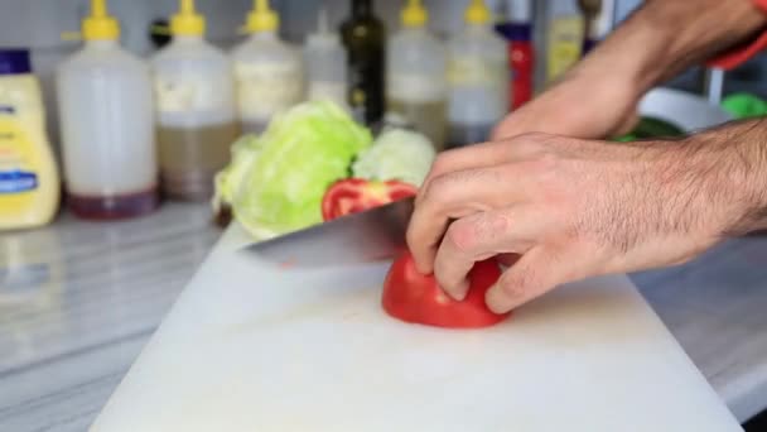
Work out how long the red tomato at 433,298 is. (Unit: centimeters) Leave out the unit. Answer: 8.6
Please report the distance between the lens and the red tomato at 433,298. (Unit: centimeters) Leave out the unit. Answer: 86.8
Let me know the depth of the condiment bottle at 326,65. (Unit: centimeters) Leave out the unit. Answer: 141.3
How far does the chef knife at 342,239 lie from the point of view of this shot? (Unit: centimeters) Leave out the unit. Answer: 92.8
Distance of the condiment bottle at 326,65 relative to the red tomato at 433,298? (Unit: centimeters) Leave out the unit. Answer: 59.6
